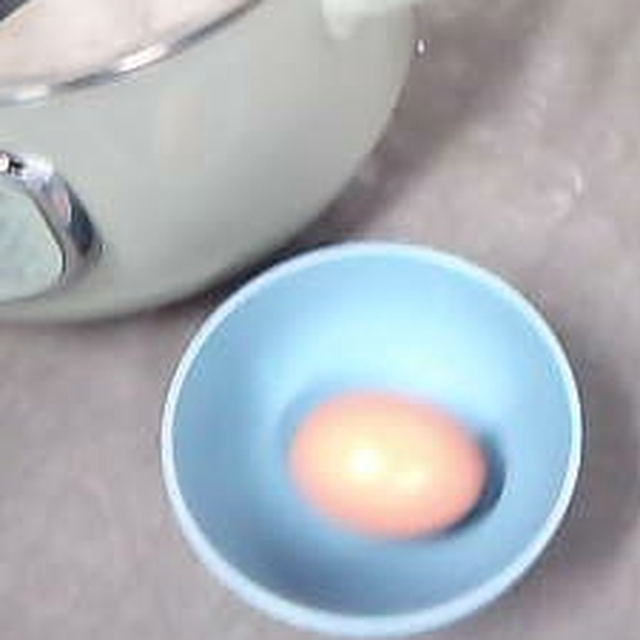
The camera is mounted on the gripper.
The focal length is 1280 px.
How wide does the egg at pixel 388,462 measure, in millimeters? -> 58 mm wide.
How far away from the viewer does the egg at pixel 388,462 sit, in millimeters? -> Looks like 377 mm.
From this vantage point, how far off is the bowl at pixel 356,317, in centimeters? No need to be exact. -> Somewhere near 41 cm.
